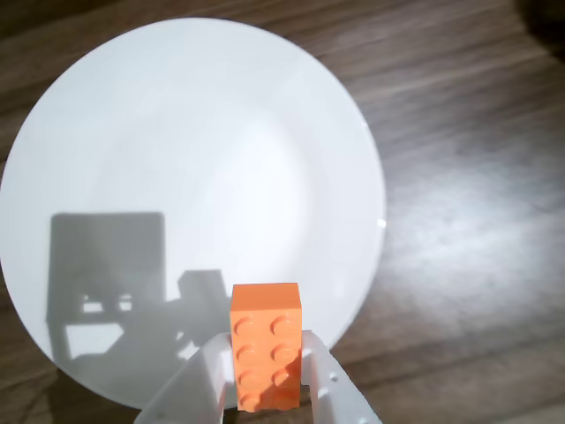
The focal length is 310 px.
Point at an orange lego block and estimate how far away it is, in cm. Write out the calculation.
Pixel: (266, 315)
Opposite edges: (233, 348), (300, 346)
Size in pixels = sqrt((300 - 233)^2 + (348 - 346)^2) = 67 px
Real size: about 1.8 cm
Distance from the camera = focal length * real size / size in pixels = 310 * 1.8 / 67 = 8.3 cm
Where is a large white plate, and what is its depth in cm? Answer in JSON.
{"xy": [197, 161], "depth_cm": 17.3}
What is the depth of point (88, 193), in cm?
17.2
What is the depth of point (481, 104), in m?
0.16
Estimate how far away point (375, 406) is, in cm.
13.6
